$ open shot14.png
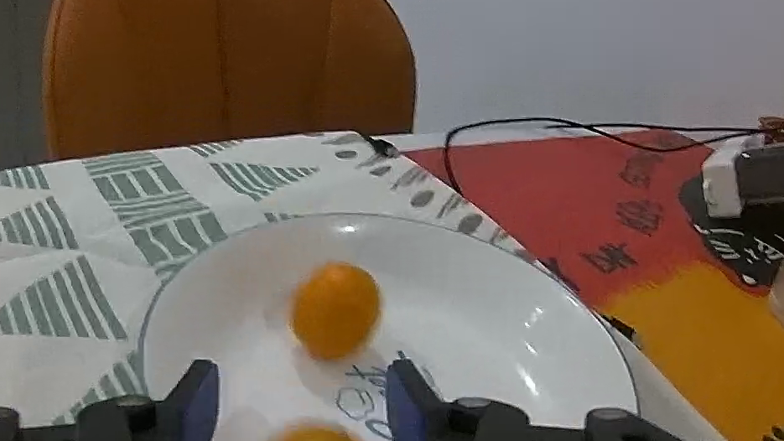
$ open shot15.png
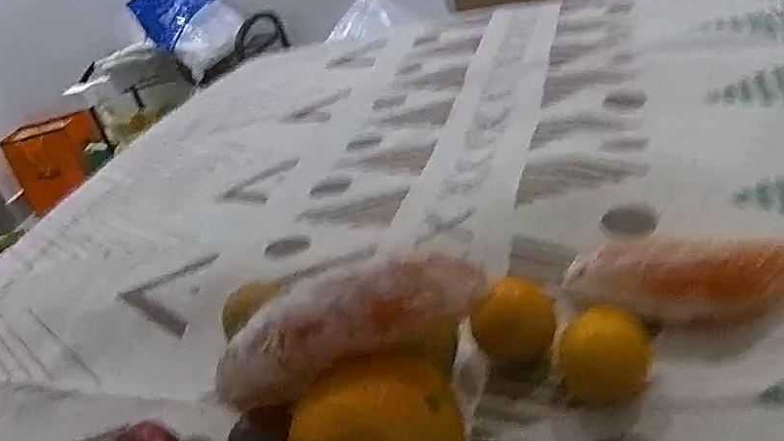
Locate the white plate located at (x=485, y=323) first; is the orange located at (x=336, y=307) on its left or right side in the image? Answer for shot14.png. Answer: Left.
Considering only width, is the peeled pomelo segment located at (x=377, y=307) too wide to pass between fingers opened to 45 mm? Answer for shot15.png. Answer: No.
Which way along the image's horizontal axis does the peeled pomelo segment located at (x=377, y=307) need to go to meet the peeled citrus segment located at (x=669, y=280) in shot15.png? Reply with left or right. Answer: Right.
